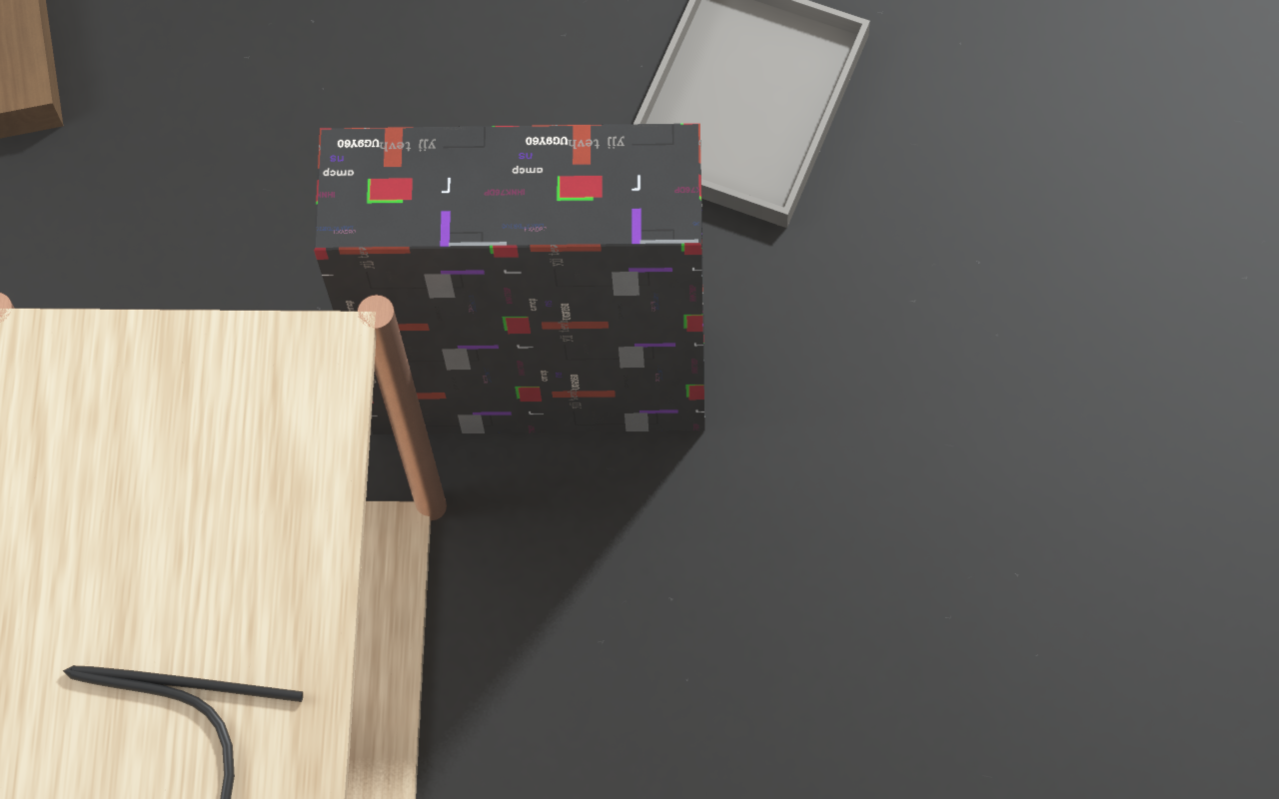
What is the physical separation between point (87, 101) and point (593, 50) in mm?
270

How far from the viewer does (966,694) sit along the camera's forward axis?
1.320 metres

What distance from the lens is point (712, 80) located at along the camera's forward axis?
4.750 feet

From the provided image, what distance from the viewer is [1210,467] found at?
1360 mm

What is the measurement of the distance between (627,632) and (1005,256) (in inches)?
10.96

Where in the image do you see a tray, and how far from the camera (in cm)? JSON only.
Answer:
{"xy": [756, 94], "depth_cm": 144.4}

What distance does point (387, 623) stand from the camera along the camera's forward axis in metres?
1.335

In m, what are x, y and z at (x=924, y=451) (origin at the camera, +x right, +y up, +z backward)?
(0.142, -0.026, -1.368)

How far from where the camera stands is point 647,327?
1.256 metres

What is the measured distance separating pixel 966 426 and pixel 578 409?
0.195 metres

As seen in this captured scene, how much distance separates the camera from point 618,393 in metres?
1.329

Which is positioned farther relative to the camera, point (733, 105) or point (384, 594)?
point (733, 105)

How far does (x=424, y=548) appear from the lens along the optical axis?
134.9 cm

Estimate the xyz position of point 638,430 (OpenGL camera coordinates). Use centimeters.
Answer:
(-0.1, -1.6, -137.5)

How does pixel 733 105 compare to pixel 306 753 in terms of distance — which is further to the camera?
pixel 733 105

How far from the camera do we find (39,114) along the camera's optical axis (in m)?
1.436

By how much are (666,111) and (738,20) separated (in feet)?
0.218
